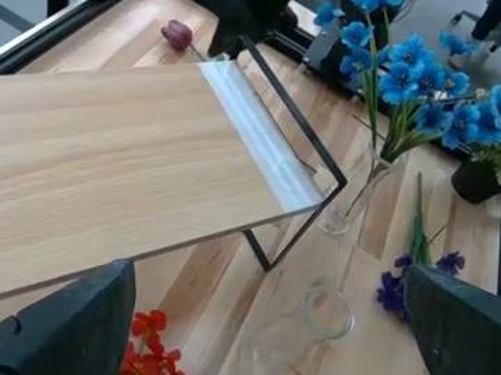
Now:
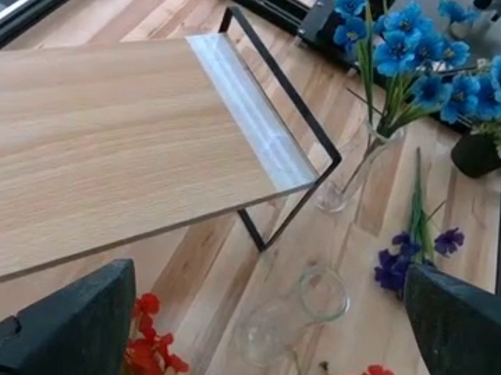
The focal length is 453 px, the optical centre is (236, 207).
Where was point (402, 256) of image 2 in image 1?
[404, 278]
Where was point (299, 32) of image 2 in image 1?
[304, 60]
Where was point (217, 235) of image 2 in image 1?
[224, 254]
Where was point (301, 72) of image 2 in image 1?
[305, 98]
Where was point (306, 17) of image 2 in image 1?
[311, 46]
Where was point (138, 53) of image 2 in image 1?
[152, 78]
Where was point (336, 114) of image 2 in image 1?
[340, 139]
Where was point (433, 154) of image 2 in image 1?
[434, 180]
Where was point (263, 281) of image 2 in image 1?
[268, 300]
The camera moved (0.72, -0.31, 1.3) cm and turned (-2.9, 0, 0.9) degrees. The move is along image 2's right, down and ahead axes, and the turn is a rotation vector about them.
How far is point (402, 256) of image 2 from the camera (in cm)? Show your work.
Match in image 1: (404, 278)
Lens distortion: small
Corrected for the turn = (404, 278) rotated by (2.9, 0, -0.9) degrees = (404, 252)
Disparity in y = 252 - 256 = -4 px, too small to triangulate
Depth by eye ≈ 55.8 cm
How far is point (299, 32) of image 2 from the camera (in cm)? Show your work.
Match in image 1: (304, 60)
Lens distortion: small
Corrected for the turn = (304, 60) rotated by (2.9, 0, -0.9) degrees = (303, 33)
Disparity in x = 303 - 299 = 4 px, too small to triangulate
Depth by eye ≈ 74.5 cm
